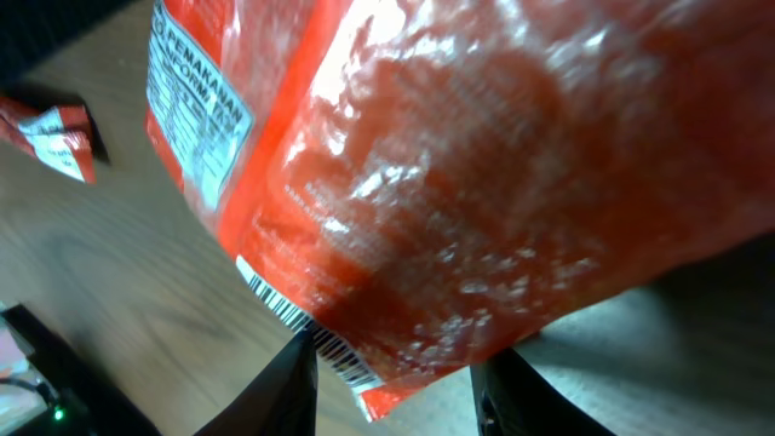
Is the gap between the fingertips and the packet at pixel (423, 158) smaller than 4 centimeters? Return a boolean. false
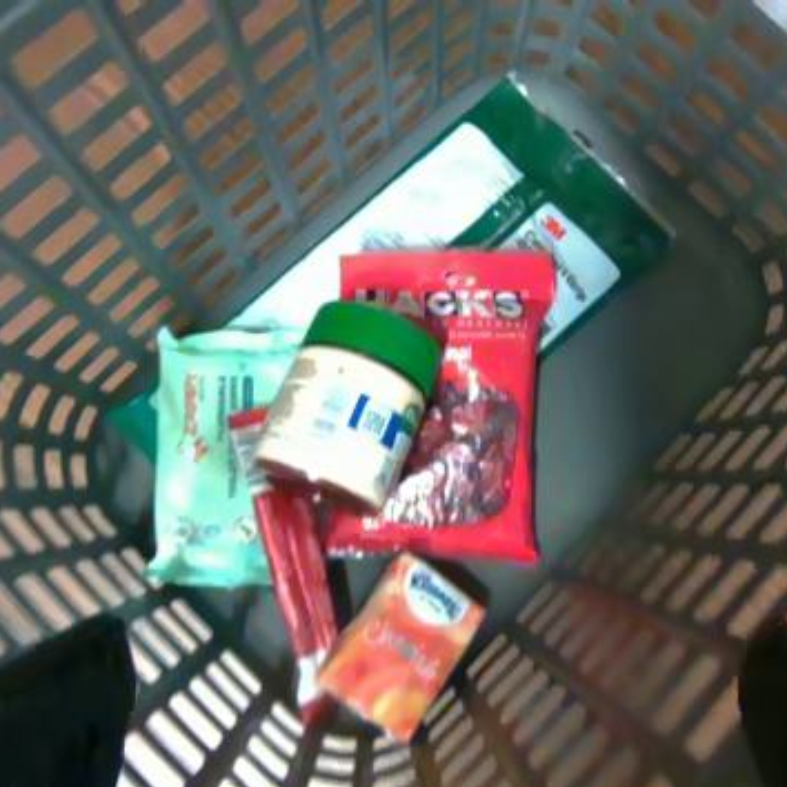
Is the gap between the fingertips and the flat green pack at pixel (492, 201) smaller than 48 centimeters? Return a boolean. true
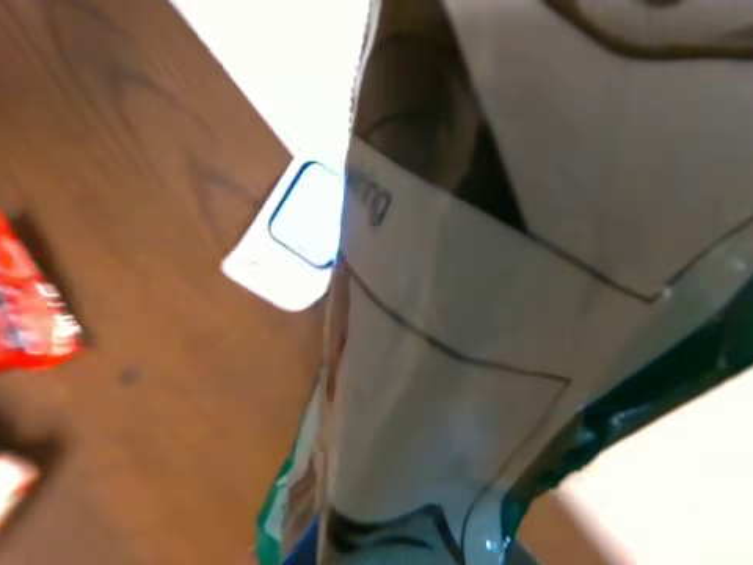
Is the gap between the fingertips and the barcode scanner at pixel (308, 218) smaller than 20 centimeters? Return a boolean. false
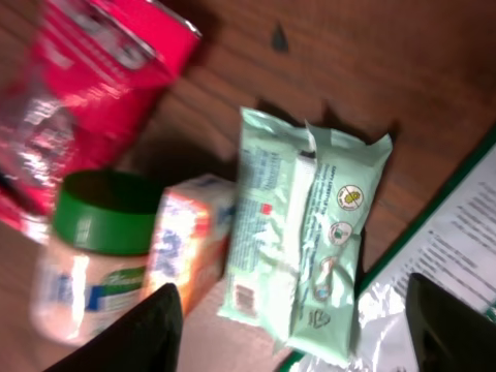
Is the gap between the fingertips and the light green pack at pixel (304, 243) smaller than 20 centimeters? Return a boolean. true
